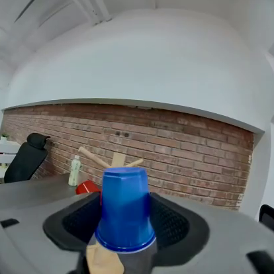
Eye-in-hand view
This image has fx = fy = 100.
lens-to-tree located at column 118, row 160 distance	6.4 inches
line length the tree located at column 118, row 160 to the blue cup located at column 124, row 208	3.3 inches
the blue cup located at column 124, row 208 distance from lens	3.5 inches
